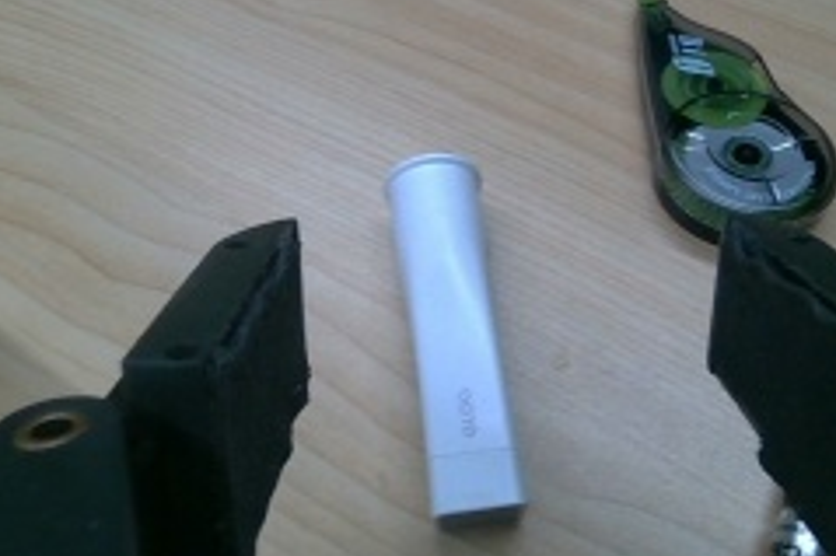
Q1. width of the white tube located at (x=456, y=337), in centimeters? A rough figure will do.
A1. 2 centimeters

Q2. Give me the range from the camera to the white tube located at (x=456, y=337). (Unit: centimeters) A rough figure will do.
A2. 17 centimeters

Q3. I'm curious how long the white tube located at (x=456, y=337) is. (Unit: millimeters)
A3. 88 millimeters

